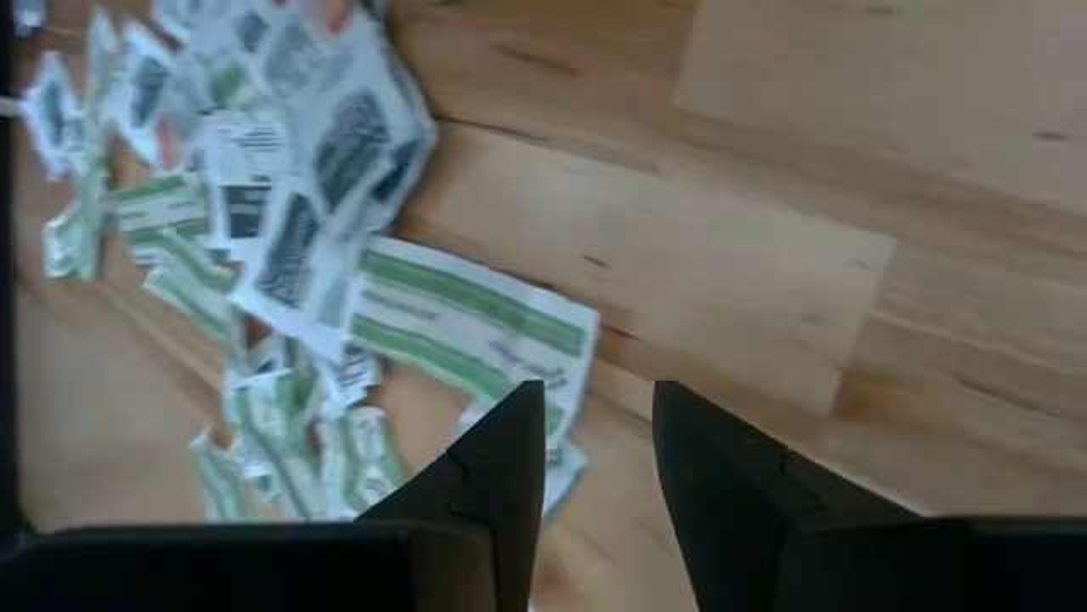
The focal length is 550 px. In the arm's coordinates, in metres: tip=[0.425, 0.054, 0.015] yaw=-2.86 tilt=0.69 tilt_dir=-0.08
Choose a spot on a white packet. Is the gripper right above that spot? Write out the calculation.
White packet: at (46, 104)
Spot straight below the gripper: (645, 381)
Offset right in the picture: about -0.376 m
Offset up in the picture: about 0.108 m
Picture right, in the arm's axes = (cos(yaw), sin(yaw)) = (cos(-2.86), sin(-2.86)) = (-0.961, -0.278)
Picture up, in the arm's axes = (-sin(yaw), cos(yaw)) = (0.278, -0.961)
Move = offset right * picture right + offset up * picture up = -0.376 * (-0.961, -0.278) + 0.108 * (0.278, -0.961) = (0.391, 0.001) m
Target = tip + move = (0.425, 0.054) + (0.391, 0.001) = (0.816, 0.055) m
Length of the move = sqrt(0.391^2 + 0.001^2) = 0.391 m
Lined up (within 0.02 m)? 0.391 >= 0.02, so no
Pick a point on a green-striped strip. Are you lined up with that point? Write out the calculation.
Green-striped strip: at (469, 296)
Spot straight below the gripper: (645, 381)
Offset right in the picture: about -0.052 m
Offset up in the picture: about 0.016 m
Picture right, in the arm's axes = (cos(yaw), sin(yaw)) = (cos(-2.86), sin(-2.86)) = (-0.961, -0.278)
Picture up, in the arm's axes = (-sin(yaw), cos(yaw)) = (0.278, -0.961)
Move = offset right * picture right + offset up * picture up = -0.052 * (-0.961, -0.278) + 0.016 * (0.278, -0.961) = (0.054, -0.001) m
Target = tip + move = (0.425, 0.054) + (0.054, -0.001) = (0.479, 0.053) m
Length of the move = sqrt(0.054^2 + (-0.001)^2) = 0.054 m
Lined up (within 0.02 m)? 0.054 >= 0.02, so no
